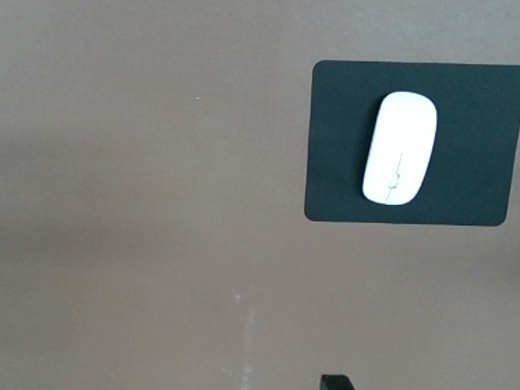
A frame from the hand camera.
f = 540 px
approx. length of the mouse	11.0 cm
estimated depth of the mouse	52.3 cm
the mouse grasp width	5.8 cm
